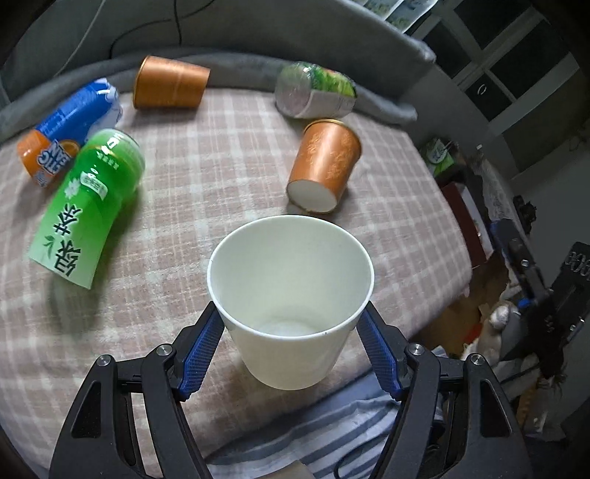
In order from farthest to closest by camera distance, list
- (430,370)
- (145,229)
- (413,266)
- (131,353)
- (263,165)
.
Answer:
(413,266) > (263,165) > (145,229) > (131,353) > (430,370)

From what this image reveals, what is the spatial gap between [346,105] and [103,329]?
1.238 feet

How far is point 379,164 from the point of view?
331mm

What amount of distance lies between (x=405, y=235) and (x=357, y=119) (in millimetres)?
235

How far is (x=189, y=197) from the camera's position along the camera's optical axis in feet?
0.63

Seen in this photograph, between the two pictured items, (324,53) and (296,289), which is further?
(324,53)

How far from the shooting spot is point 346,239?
113 millimetres

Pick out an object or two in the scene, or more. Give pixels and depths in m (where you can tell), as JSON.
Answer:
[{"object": "green cup", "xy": [89, 206]}, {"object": "orange patterned cup", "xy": [325, 166], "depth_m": 0.195}, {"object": "checked blanket", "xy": [221, 166], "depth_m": 0.217}, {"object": "green-labelled white tub", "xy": [313, 90], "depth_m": 0.226}, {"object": "blue-orange cup", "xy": [70, 125]}, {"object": "white paper cup", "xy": [291, 295], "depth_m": 0.140}]

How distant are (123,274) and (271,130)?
0.23 meters

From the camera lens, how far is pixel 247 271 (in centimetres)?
12.2

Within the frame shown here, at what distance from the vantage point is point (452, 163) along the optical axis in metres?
0.57

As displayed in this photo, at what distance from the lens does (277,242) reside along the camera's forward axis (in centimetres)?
12.5

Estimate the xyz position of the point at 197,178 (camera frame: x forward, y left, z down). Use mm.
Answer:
(201, 90, -65)

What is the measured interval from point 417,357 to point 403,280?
8.37 inches

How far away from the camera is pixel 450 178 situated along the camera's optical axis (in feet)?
2.21

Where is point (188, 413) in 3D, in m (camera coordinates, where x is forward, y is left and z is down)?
(0.123, 0.077, 0.127)

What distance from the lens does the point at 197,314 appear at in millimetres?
159

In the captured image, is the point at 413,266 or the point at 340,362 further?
the point at 413,266
